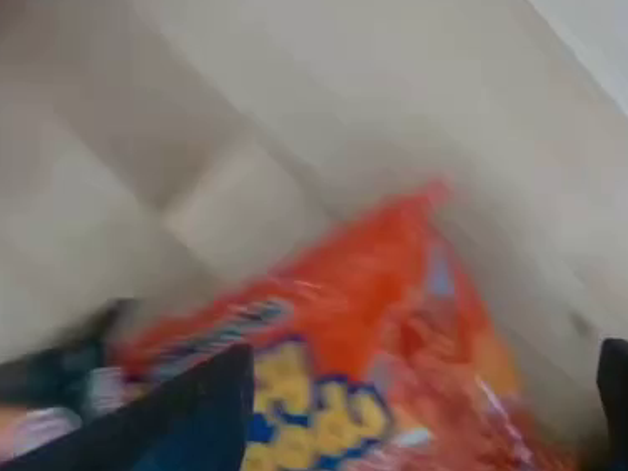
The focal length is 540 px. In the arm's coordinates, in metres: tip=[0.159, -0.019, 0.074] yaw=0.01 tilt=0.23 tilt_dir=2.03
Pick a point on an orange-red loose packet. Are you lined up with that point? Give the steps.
Orange-red loose packet: at (339, 396)
Going straight down, the gripper lands at: (426, 317)
Gap right in the image ≈ -0.025 m
Gap up in the image ≈ -0.024 m
Image right, in the arm's axes = (cos(yaw), sin(yaw)) = (cos(0.01), sin(0.01)) = (1.000, 0.010)
Image up, in the arm's axes = (-sin(yaw), cos(yaw)) = (-0.010, 1.000)
Move = gap right × image right + gap up × image up = -0.025 × (1.000, 0.010) + (-0.024) × (-0.010, 1.000) = (-0.025, -0.024) m
Goal = tip + move = (0.159, -0.019) + (-0.025, -0.024) = (0.134, -0.043) m
Distance to move = √((-0.025)² + (-0.024)²) = 0.035 m
Lined up (within 0.02 m)? 0.035 ≥ 0.02, so no
